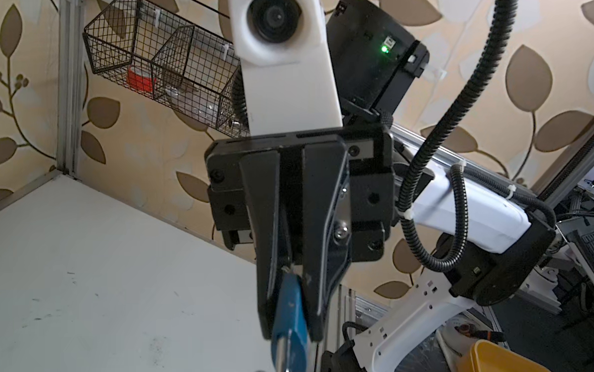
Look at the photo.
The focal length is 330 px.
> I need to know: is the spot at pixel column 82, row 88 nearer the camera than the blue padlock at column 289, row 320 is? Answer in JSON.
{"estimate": false}
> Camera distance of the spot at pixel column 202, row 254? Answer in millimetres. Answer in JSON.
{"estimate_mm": 775}
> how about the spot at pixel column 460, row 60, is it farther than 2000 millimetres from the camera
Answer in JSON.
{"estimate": false}
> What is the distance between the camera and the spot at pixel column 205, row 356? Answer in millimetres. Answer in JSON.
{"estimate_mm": 586}
